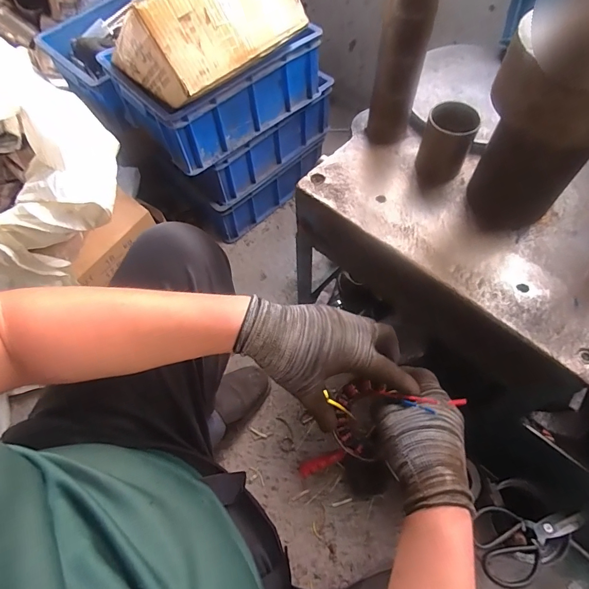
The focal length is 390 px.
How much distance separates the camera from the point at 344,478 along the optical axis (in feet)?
2.589

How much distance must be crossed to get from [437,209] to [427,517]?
1.321 feet

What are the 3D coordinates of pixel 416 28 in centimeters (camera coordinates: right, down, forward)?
(15.0, -32.6, 47.2)

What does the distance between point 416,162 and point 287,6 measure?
1.302 feet

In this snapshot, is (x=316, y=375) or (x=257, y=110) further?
(x=257, y=110)

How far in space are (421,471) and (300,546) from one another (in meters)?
0.531

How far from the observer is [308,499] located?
0.778 m

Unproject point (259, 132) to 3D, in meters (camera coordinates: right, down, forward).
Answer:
(-0.079, -0.368, 0.876)

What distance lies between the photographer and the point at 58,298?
0.365 meters

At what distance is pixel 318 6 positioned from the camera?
1219 mm

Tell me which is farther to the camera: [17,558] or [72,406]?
[72,406]

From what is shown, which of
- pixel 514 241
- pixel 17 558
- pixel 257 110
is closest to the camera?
pixel 17 558

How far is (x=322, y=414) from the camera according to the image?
0.395 meters

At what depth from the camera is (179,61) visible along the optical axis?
0.621 metres

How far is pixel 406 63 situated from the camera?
519 millimetres

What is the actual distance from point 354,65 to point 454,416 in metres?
1.271

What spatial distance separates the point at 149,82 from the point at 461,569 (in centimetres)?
82.8

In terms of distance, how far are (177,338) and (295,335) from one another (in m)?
0.114

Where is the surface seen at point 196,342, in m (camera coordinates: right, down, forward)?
(-0.095, 0.047, 0.374)

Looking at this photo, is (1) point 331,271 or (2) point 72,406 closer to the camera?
(2) point 72,406

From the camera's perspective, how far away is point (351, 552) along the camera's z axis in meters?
0.736

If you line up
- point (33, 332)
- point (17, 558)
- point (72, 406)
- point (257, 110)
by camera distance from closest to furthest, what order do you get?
point (17, 558), point (33, 332), point (72, 406), point (257, 110)

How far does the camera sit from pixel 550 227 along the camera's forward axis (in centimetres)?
53.6
